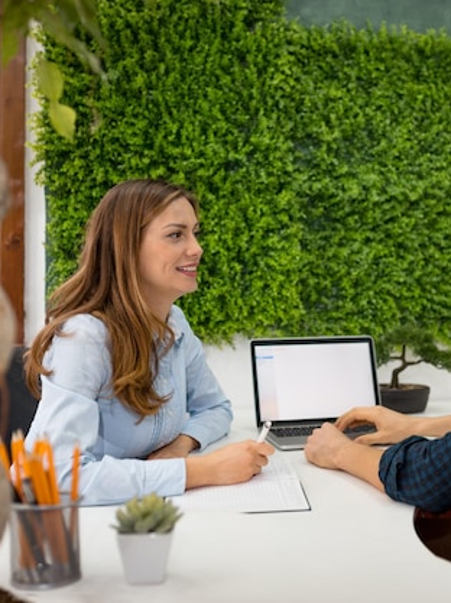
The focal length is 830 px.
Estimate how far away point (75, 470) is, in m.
0.902
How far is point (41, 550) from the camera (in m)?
0.904
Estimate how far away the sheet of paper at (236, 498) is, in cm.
149.6
